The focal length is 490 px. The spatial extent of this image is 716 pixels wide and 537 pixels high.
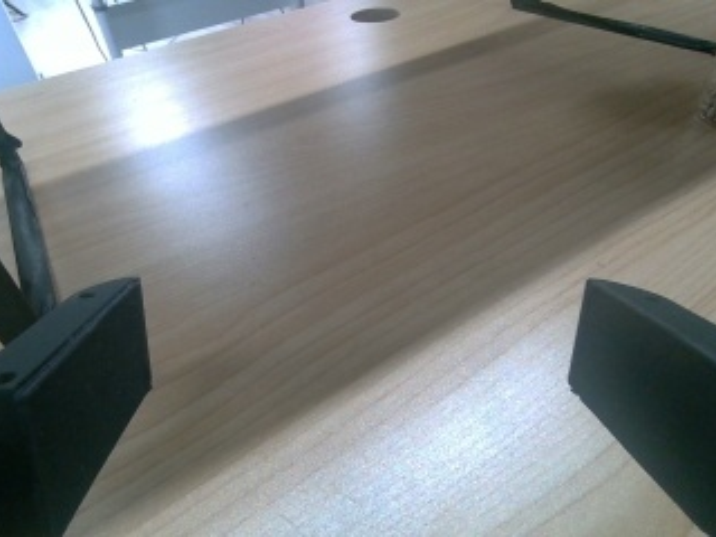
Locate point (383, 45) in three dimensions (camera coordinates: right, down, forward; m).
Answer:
(0.021, -0.188, 0.411)

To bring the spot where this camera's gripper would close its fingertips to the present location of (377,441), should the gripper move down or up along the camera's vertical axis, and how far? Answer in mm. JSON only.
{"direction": "down", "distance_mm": 46}

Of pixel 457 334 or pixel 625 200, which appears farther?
pixel 625 200

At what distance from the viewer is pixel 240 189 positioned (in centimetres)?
25.8

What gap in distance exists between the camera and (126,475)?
14.3cm

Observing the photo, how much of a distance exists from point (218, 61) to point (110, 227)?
0.233 m

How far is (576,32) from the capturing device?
0.410 meters

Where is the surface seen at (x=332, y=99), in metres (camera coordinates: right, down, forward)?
(-0.018, -0.117, 0.337)

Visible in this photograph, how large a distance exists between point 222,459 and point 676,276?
18.1 centimetres

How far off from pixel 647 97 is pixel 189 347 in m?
0.308

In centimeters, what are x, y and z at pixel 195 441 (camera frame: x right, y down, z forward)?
(-5.2, 5.5, 15.1)

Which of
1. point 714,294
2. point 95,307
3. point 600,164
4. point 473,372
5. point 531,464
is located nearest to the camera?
point 95,307

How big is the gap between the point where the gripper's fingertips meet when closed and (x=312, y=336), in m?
0.072

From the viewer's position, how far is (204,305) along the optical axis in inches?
7.67

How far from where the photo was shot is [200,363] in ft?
0.569

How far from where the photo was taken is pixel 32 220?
238mm

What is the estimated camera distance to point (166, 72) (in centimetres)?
39.5

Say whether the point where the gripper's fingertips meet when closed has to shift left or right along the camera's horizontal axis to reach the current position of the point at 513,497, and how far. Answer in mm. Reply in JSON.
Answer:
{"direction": "right", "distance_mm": 43}

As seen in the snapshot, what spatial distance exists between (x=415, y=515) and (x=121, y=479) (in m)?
0.088

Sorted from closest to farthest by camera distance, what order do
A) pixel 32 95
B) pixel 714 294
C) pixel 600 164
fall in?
pixel 714 294 < pixel 600 164 < pixel 32 95

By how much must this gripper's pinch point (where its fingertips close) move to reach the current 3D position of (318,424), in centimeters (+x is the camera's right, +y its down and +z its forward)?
(-1.3, 4.2, 4.1)

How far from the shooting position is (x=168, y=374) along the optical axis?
0.558 ft

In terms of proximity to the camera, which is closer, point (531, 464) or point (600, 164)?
point (531, 464)

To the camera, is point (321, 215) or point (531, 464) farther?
point (321, 215)

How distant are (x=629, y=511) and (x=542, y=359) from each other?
5.1cm

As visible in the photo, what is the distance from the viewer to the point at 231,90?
1.183 ft

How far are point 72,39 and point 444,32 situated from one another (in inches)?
121.65
